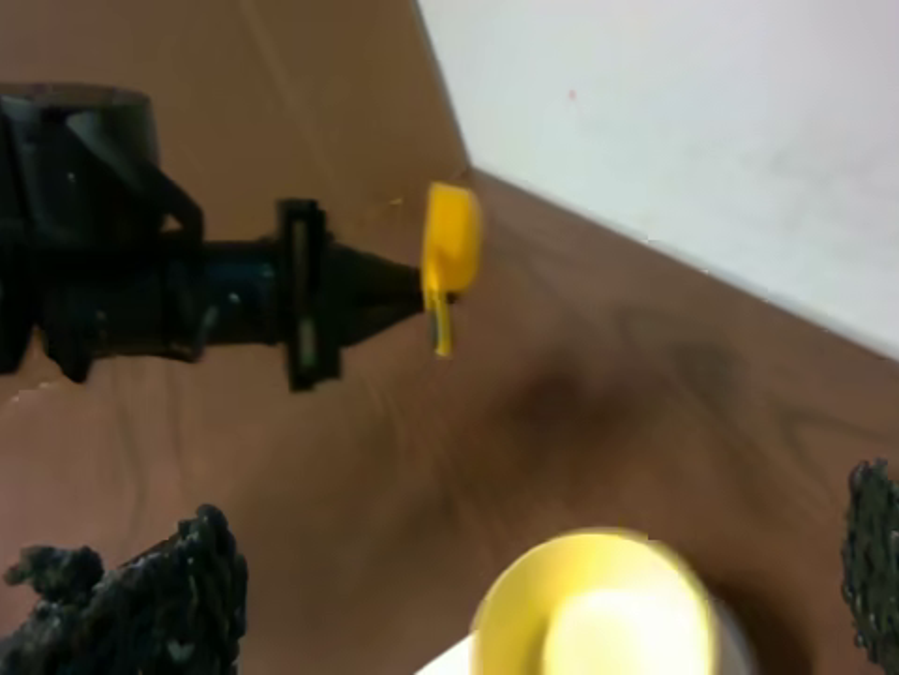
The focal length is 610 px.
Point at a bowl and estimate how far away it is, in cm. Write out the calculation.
Position in the image: (594, 600)
Edge pixels: (482, 601), (710, 601)
Apparent span = 710 - 482 = 228 px
True span ~ 11.7 cm
Distance from the camera = focal length * true span / apparent span = 610 * 11.7 / 228 = 31.3 cm
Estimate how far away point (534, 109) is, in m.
0.761
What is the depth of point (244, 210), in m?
0.873
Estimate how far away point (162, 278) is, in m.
0.290
